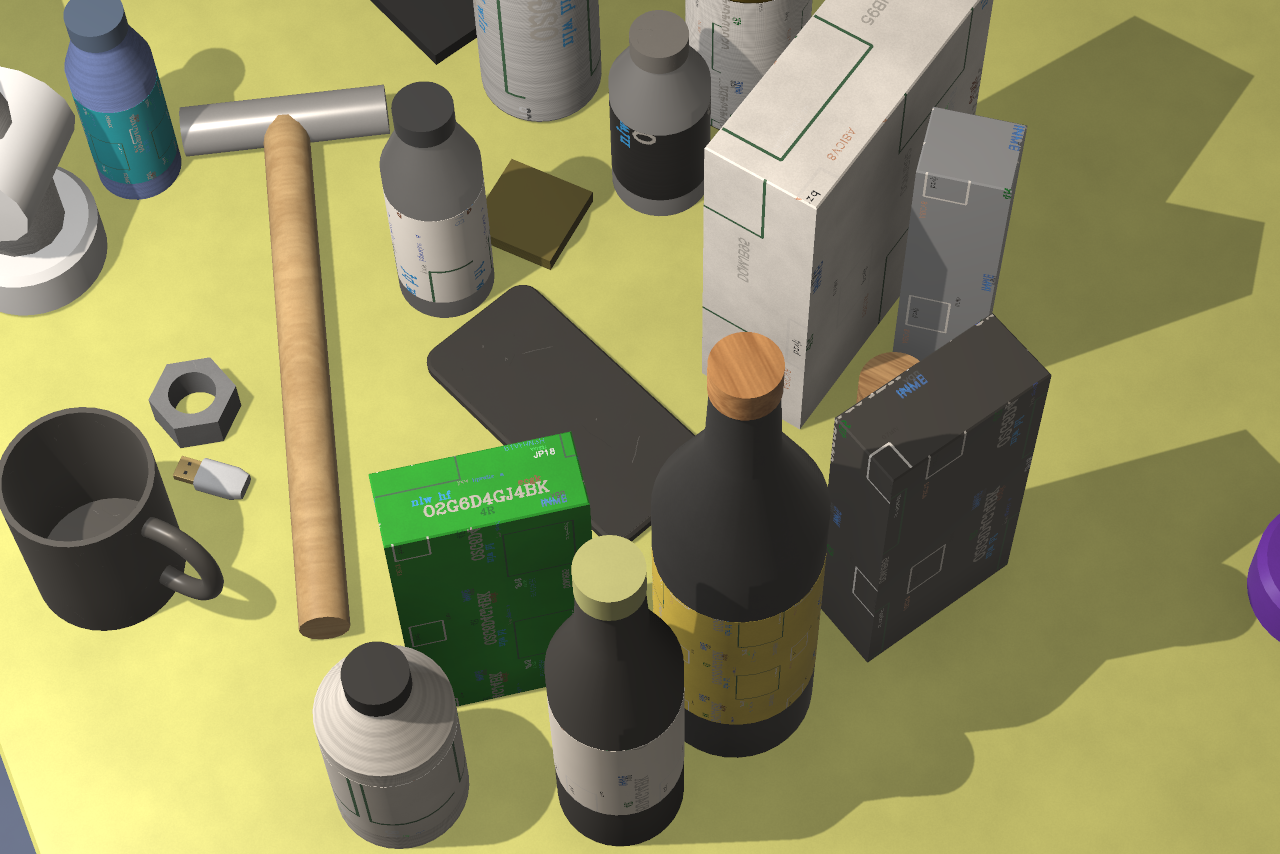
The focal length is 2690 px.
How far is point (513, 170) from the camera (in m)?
1.438
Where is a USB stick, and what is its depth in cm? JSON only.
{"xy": [213, 477], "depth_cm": 134.7}
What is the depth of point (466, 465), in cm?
115.7
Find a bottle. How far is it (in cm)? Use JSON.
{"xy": [742, 557], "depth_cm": 110.9}
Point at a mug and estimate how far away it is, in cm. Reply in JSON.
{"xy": [87, 497], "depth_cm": 134.3}
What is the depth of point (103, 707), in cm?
129.7
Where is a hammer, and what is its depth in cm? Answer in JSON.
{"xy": [299, 313], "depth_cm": 137.6}
